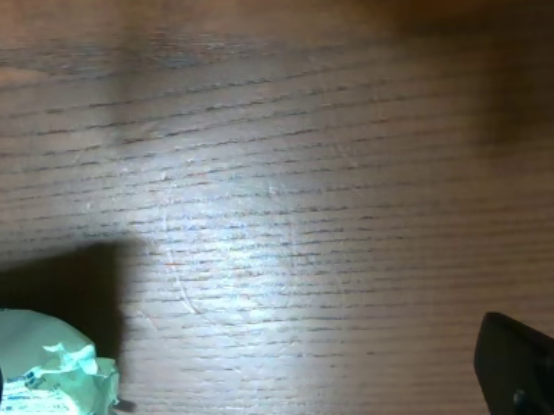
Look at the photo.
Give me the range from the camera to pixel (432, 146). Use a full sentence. Pixel (432, 146) has a depth from the camera of 129 mm.
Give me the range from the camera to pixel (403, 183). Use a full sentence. Pixel (403, 183) has a depth from the camera of 135 mm.
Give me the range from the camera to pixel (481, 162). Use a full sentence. Pixel (481, 162) has a depth from the camera of 132 mm.
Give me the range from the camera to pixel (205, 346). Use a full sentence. Pixel (205, 346) has a depth from the camera of 163 mm.
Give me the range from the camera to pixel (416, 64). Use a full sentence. Pixel (416, 64) has a depth from the camera of 119 mm.
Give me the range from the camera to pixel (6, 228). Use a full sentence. Pixel (6, 228) has a depth from the camera of 138 mm.
